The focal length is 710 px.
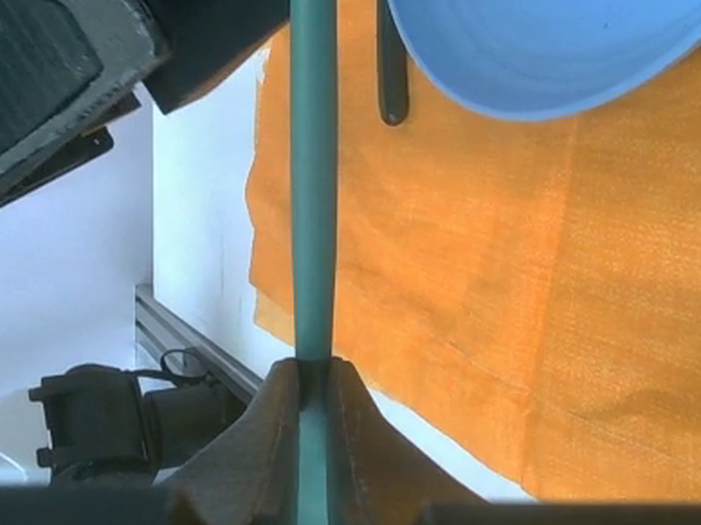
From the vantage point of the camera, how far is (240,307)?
0.544m

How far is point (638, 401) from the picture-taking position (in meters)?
0.236

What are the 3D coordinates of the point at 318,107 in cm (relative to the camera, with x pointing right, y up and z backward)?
(-0.6, 2.7, -12.2)

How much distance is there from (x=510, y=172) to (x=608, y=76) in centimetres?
6.4

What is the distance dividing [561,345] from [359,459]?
7.48 inches

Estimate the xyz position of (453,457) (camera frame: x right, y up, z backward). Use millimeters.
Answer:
(47, -90, -326)

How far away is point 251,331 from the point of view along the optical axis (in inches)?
20.81

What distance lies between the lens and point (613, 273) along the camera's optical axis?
24.2cm

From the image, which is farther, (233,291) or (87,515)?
(233,291)

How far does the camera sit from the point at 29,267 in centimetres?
76.4

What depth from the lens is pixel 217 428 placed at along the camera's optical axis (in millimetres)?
535

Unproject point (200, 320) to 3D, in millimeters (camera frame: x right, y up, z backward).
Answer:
(-136, -52, -631)

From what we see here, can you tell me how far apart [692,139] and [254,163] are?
0.328m

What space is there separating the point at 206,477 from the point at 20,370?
0.796 m

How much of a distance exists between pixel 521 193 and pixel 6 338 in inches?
26.67

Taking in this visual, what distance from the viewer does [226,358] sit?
1.898 ft

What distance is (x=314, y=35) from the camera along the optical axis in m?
0.122

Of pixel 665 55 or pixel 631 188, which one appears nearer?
pixel 665 55

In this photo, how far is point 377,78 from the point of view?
14.24 inches

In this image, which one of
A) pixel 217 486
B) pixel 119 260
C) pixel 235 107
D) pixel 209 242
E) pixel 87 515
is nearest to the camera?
pixel 87 515

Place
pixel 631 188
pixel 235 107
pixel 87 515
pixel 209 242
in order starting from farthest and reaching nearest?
pixel 209 242 > pixel 235 107 > pixel 631 188 > pixel 87 515

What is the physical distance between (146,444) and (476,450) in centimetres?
28.8

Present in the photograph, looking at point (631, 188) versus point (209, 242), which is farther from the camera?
point (209, 242)
